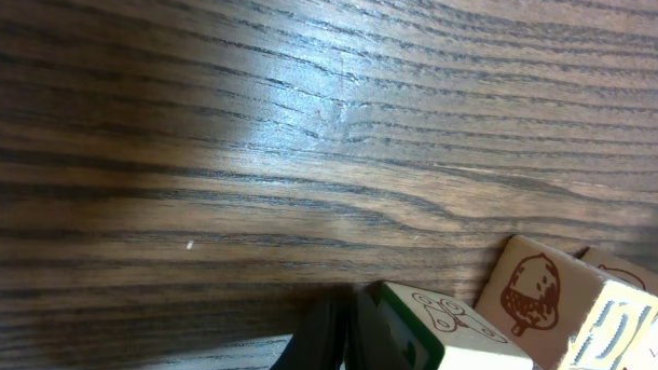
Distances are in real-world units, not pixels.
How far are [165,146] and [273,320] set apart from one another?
0.052 m

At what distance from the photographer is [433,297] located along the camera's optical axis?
100mm

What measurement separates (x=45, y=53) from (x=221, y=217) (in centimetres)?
4.4

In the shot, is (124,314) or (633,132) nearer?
(124,314)

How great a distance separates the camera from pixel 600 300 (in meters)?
0.087

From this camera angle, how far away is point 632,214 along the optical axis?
0.433ft

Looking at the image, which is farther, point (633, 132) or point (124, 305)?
point (633, 132)

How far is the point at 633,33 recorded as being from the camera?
4.20 inches

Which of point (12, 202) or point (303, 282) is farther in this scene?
point (303, 282)

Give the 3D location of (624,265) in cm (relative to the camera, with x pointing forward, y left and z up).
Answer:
(11.7, -10.1, -2.8)

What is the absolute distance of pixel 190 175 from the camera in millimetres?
75

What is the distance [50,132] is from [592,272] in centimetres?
12.8

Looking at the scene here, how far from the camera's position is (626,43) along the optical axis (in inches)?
4.20

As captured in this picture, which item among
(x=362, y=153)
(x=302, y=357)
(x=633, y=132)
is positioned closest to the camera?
(x=302, y=357)

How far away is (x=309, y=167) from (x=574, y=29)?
0.283 feet

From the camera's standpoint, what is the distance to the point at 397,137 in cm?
8.9

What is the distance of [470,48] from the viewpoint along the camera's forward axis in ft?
0.293

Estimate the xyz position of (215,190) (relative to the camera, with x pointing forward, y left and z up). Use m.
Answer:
(0.078, 0.025, -0.001)

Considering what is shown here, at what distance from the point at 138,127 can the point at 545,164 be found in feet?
0.372

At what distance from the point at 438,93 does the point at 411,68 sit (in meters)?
0.010

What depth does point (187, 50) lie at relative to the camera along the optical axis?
69 mm

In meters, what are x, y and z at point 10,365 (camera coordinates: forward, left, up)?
(0.074, 0.067, -0.038)

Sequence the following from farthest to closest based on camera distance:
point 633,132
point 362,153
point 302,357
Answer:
point 633,132 > point 362,153 > point 302,357
